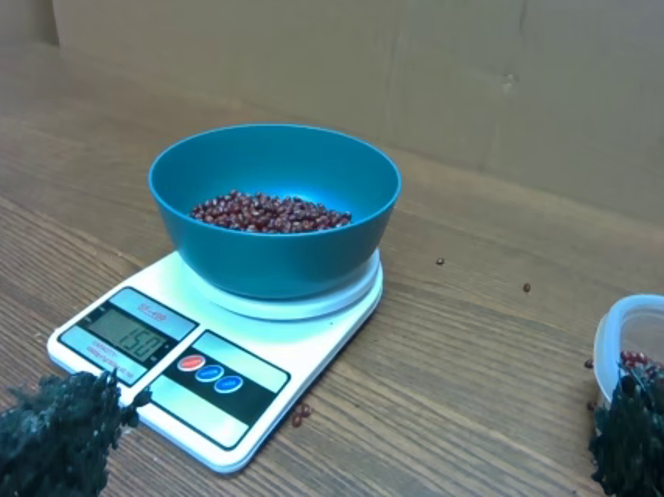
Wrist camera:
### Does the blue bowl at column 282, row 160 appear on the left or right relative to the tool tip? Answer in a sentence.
Horizontally, the blue bowl at column 282, row 160 is offset from the gripper to the left.

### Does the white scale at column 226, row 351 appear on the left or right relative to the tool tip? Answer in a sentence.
Horizontally, the white scale at column 226, row 351 is offset from the gripper to the left.

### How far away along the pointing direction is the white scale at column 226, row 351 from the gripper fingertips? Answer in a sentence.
In the gripper's forward direction, the gap from the tips to the white scale at column 226, row 351 measures 17.3 cm.

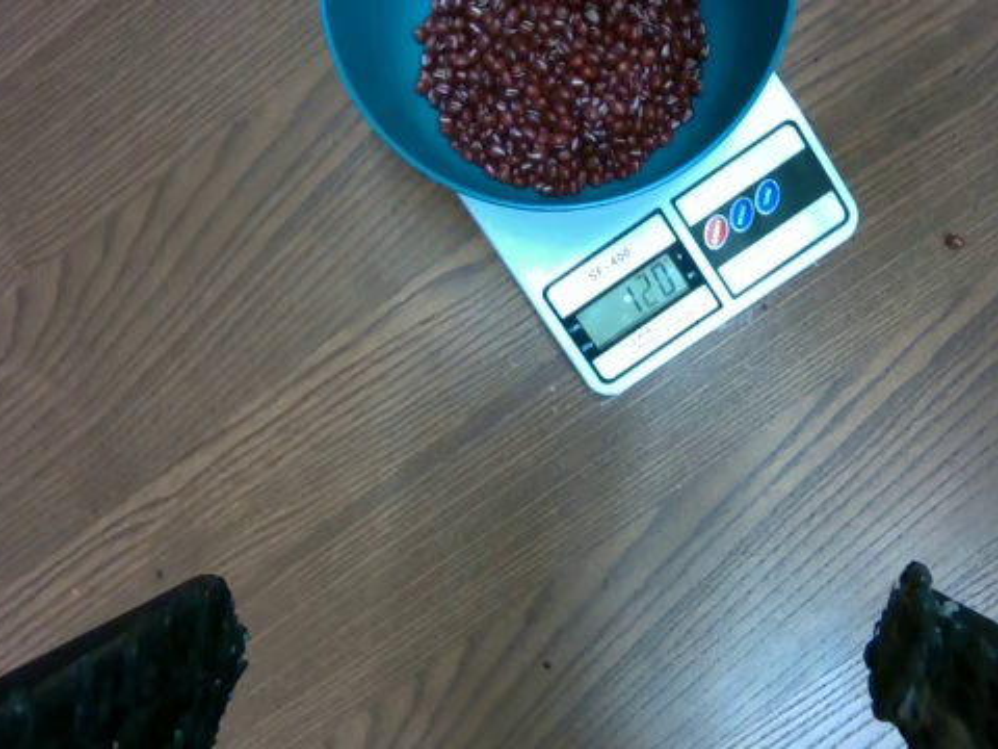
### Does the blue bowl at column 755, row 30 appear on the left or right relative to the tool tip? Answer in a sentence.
Horizontally, the blue bowl at column 755, row 30 is offset from the gripper to the right.

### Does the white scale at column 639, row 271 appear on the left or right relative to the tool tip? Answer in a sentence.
Horizontally, the white scale at column 639, row 271 is offset from the gripper to the right.

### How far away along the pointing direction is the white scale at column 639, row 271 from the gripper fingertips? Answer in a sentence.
In the gripper's forward direction, the gap from the tips to the white scale at column 639, row 271 measures 23.9 cm.

